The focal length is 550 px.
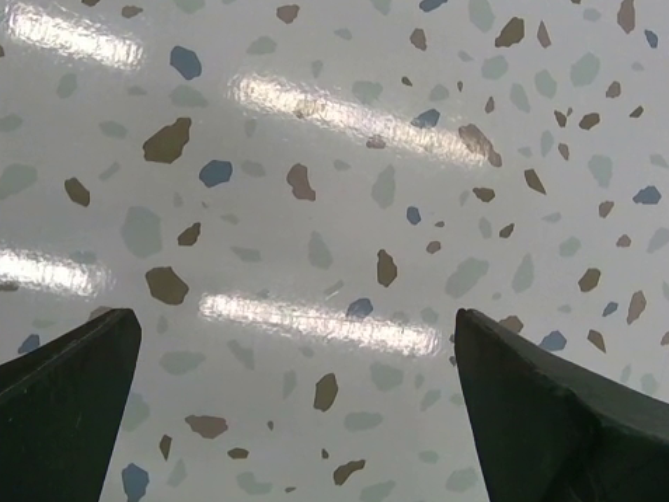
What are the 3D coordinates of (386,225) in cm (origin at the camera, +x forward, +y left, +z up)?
(27.9, -2.6, 1.3)

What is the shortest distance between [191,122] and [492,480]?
0.19 meters

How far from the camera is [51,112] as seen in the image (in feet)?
0.76

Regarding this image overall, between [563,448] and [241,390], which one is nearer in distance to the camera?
[563,448]

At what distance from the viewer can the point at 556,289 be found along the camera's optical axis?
313 millimetres

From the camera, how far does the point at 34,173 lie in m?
0.23

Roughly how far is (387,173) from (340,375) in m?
0.11

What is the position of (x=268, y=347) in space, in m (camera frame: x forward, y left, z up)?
(0.273, 0.033, -0.047)

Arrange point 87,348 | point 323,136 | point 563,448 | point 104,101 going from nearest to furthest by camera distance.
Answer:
point 563,448 < point 87,348 < point 104,101 < point 323,136

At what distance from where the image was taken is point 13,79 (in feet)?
0.73

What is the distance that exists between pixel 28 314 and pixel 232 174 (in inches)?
4.34

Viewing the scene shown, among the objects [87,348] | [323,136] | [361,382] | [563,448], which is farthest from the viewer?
[361,382]

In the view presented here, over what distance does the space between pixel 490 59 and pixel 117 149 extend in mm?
190

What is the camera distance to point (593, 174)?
1.010ft

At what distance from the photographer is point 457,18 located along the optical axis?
27.2 cm

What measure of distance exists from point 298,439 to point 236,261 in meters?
0.10

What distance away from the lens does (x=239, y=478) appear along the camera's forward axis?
27.9 cm

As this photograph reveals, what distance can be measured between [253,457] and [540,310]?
6.95 inches

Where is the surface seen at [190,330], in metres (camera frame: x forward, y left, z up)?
(0.261, 0.069, -0.038)

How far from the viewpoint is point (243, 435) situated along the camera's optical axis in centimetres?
27.6

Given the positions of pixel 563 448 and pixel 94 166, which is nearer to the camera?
pixel 563 448

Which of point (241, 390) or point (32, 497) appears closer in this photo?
point (32, 497)

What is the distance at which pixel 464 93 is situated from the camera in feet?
0.92
